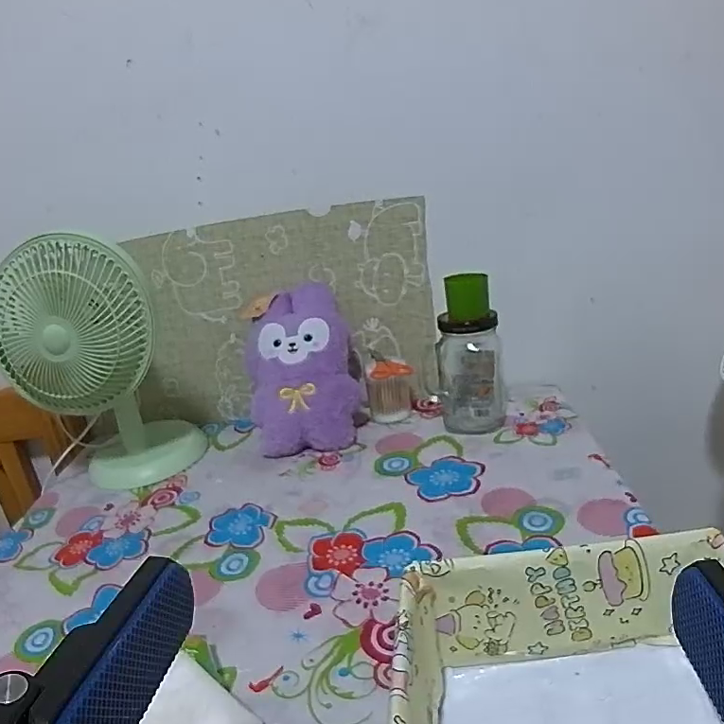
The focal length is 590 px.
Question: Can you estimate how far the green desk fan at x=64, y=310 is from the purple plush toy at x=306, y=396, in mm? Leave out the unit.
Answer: 300

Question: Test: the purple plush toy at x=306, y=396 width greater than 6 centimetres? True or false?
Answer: True

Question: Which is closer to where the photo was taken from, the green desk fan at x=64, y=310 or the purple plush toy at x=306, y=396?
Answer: green desk fan

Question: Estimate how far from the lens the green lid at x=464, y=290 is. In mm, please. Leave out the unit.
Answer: 657

